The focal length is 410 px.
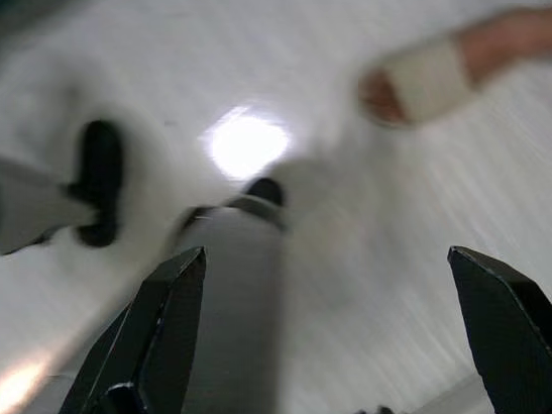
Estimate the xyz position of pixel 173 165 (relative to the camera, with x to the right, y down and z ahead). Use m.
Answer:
(-0.154, -0.062, 0.622)

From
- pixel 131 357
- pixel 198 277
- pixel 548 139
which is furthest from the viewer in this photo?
pixel 548 139

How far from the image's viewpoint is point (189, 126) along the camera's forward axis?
60.5 cm

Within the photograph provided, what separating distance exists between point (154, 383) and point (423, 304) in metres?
0.624

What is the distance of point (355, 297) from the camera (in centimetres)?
63.3

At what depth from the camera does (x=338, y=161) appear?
598 millimetres

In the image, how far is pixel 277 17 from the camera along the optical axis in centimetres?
57.0

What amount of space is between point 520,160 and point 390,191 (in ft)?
0.632

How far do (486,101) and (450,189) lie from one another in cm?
13.4

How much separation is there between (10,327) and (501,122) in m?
0.818

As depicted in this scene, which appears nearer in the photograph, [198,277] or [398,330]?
[198,277]

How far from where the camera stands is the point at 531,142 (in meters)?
0.574

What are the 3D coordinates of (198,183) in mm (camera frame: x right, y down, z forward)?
(-116, -35, 621)

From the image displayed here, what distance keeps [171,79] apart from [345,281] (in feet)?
1.296

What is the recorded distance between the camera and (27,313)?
0.663 metres

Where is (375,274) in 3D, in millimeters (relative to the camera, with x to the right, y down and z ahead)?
(155, 104, 627)

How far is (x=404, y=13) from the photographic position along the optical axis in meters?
0.551

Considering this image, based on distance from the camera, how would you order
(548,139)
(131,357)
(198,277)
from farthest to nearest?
(548,139), (198,277), (131,357)

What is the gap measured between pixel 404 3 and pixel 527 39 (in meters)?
0.165

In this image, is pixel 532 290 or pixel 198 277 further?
pixel 198 277

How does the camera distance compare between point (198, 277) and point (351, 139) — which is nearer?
point (198, 277)

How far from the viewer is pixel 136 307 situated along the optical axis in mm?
81

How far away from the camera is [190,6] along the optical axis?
1.867ft
